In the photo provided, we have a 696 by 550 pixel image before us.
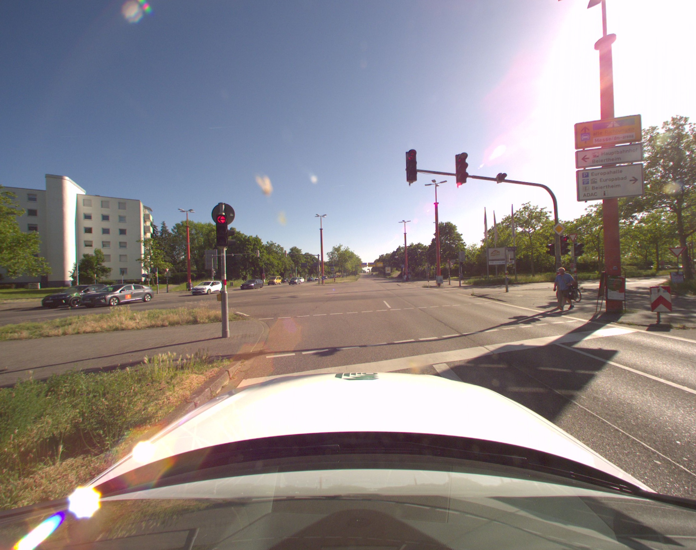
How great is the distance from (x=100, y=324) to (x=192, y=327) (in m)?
3.21

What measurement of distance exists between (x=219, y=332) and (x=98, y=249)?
67105 millimetres

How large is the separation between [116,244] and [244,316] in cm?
6462

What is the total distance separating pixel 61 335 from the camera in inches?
310

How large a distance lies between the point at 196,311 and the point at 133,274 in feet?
204

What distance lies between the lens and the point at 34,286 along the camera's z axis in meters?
42.8

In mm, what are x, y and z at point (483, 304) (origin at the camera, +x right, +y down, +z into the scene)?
(6384, 1521, 12735)

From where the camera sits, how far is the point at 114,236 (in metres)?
54.8

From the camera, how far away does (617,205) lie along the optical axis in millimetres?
26260

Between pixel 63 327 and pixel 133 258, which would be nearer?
pixel 63 327

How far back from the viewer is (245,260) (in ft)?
207

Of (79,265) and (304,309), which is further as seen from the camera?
(79,265)

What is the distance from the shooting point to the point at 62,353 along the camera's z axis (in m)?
5.72

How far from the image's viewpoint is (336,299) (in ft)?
54.6

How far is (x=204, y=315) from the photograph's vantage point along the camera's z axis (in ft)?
31.4

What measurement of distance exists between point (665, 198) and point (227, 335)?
116ft

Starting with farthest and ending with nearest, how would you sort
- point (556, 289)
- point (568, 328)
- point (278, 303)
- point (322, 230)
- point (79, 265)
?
point (79, 265)
point (322, 230)
point (278, 303)
point (556, 289)
point (568, 328)

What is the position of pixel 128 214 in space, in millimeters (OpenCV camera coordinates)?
(-48320, -12497, 55994)

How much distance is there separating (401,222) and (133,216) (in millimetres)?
57833

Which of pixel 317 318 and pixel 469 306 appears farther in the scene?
pixel 469 306

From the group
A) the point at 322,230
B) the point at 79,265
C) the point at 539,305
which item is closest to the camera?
the point at 539,305

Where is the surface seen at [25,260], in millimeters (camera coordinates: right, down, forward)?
(-46134, -1831, 36642)

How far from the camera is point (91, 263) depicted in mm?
43245
